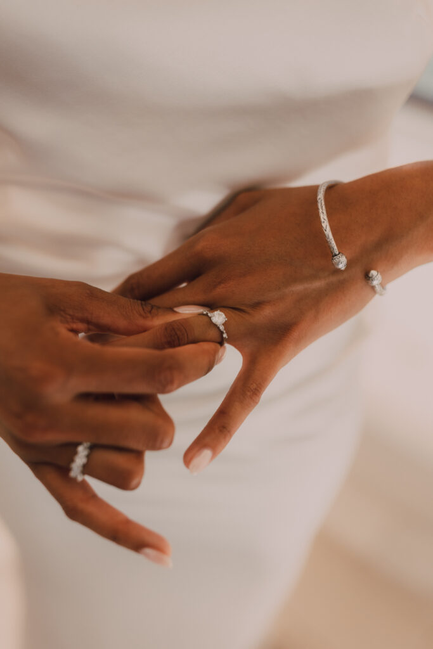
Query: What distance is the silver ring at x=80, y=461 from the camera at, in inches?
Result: Estimated at 12.3 inches.
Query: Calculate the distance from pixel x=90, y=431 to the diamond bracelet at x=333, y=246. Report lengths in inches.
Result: Roughly 6.3 inches in a straight line.
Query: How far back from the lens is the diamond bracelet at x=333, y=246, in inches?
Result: Close to 15.0 inches.
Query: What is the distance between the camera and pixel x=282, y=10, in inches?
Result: The depth is 14.3 inches.
